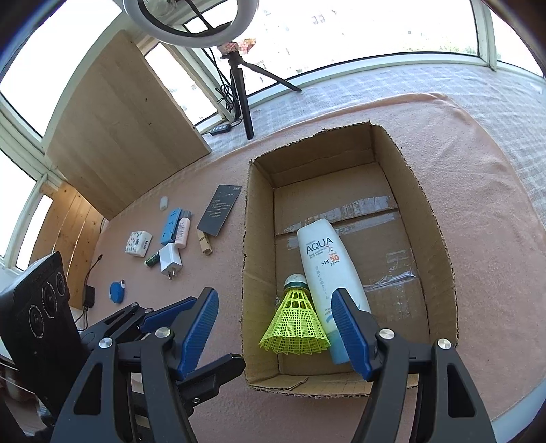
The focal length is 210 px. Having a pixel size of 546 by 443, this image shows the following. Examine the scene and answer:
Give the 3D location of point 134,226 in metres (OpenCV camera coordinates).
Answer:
(-0.381, -0.028, 0.487)

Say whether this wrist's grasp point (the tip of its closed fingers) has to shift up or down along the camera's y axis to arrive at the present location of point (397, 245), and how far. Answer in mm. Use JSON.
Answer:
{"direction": "up", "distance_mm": 27}

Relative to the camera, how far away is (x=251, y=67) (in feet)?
1.089

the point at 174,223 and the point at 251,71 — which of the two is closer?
the point at 174,223

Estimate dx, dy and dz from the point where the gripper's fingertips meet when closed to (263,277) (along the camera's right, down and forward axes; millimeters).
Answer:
(-12, 6, 86)

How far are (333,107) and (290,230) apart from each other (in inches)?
11.00

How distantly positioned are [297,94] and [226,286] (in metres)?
0.452

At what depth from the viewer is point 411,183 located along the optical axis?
161mm

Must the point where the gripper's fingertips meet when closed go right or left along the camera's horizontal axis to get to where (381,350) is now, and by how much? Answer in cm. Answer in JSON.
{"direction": "right", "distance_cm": 4.1}

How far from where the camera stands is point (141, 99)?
0.326 metres

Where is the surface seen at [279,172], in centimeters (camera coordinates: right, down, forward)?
(0.8, -8.6, 27.5)

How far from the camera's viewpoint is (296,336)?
15.2 cm

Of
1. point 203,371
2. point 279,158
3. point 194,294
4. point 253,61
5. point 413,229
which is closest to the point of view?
point 203,371

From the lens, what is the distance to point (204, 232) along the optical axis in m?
0.322

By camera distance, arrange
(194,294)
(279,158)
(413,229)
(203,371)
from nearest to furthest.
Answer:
(203,371), (413,229), (279,158), (194,294)

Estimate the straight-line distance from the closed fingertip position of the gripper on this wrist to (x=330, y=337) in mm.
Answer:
68

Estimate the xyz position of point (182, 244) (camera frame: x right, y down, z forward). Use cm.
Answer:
(-15.3, 1.3, 32.8)

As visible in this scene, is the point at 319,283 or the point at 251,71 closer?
the point at 319,283

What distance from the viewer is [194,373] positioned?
9.3 centimetres

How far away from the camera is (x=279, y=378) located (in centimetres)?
16.7

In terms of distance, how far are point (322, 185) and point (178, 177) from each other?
1.248 feet

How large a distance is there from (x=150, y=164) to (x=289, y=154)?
42.1 centimetres

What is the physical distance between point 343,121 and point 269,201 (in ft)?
0.660

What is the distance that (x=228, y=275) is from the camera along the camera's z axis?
0.275 metres

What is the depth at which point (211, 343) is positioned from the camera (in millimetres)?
241

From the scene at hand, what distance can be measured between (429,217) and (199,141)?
1.528ft

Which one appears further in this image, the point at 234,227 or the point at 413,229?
the point at 234,227
